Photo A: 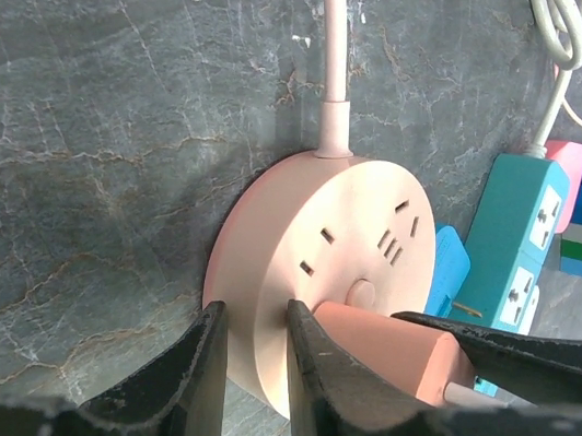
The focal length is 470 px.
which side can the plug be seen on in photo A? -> Right
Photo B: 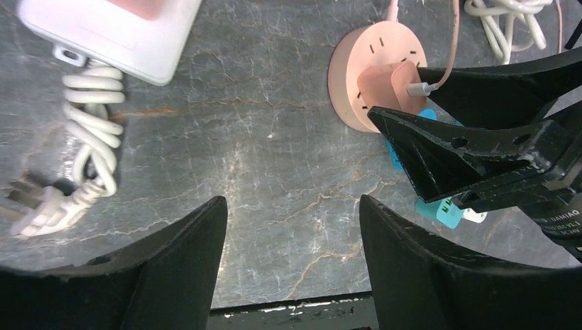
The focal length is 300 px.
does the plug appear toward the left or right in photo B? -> Left
